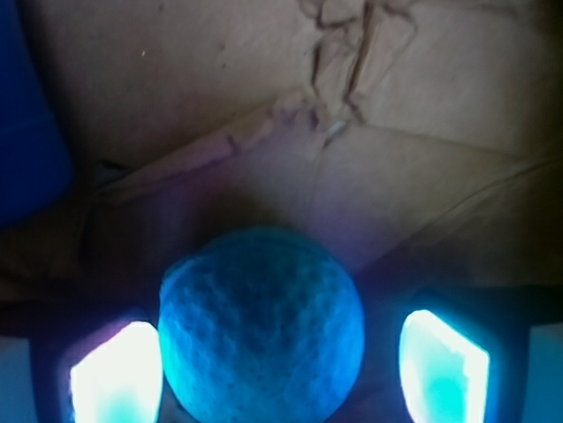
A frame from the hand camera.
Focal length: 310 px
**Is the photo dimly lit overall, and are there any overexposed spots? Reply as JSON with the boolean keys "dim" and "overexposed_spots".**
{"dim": true, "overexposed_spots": true}

**What is the depth value of the surface at (223, 47) in centimetres?**
6.0 cm

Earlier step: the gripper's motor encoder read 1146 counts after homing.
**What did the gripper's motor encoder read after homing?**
It read 1146 counts.

**how about the surface at (219, 288), is it farther than 10 cm from the camera**
No

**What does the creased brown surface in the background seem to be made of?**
Brown paper or cardboard

**Depth estimate for the blue ball at (260, 329), please. Answer in centimetres.**
6.4 cm

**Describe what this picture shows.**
A round, dimpled object lit in blue sits between two brightly glowing gripper fingers, with a crumpled brown surface behind it and part of something blue at the left edge.

**camera to the surface at (481, 49) distance pls
Answer in centimetres.**
6.7 cm

